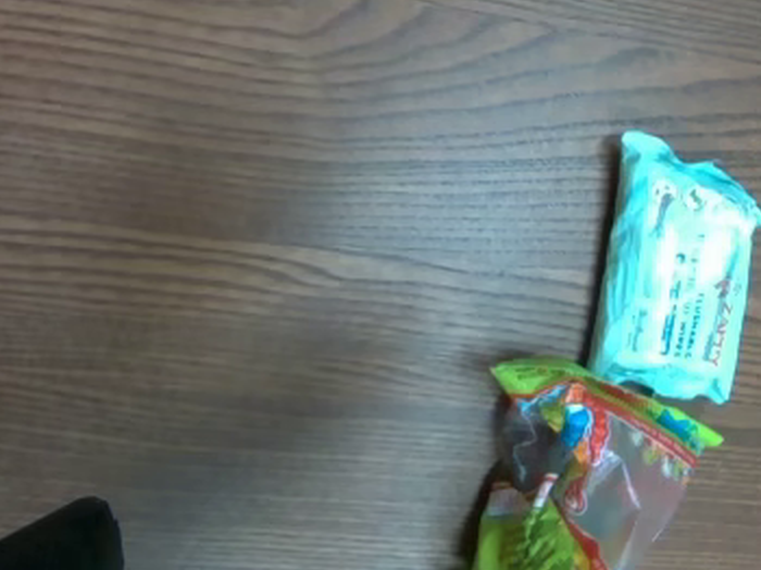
> will need to grip the packet at (688, 216), how wide is it
In inches, please.
2.7
> Longest side of the packet at (688, 216) — how long? In inches, please.
4.5
> Report the depth value at the packet at (688, 216). In inches, please.
13.2
